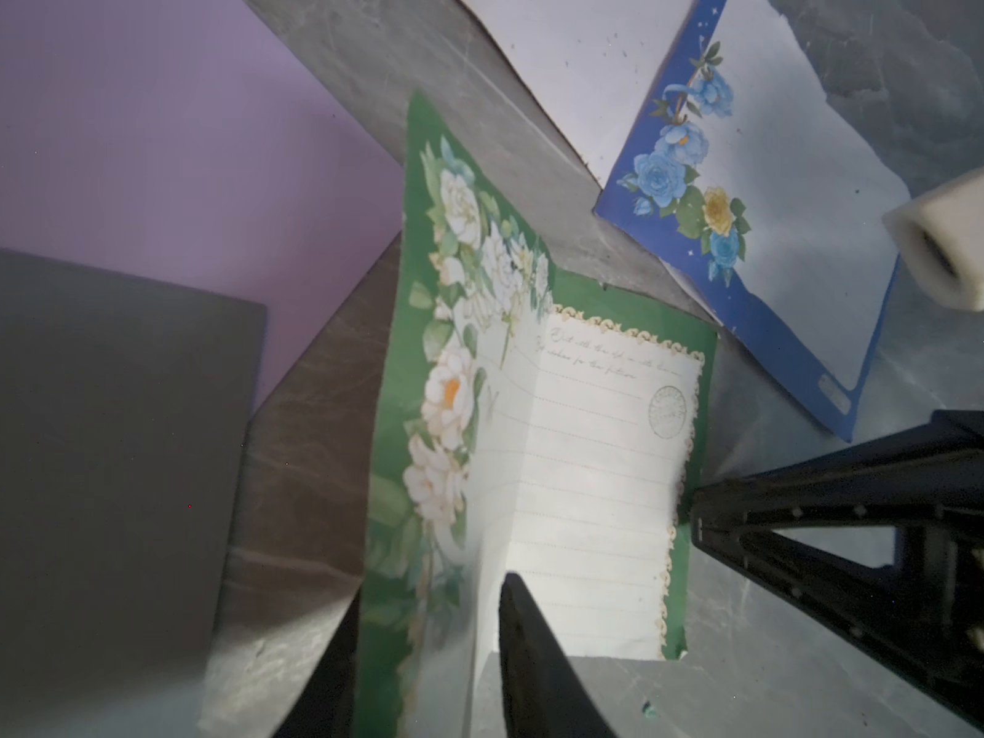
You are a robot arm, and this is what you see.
| left or right from the jaws to the green-bordered letter paper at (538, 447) | Right. |
| left or right from the jaws to the blue floral sheet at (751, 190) | Right. |
| the green-bordered letter paper depth value | 14.2 centimetres. |
| forward distance from the fingertips along the gripper's pointing direction to the blue floral sheet | 13.2 centimetres. |
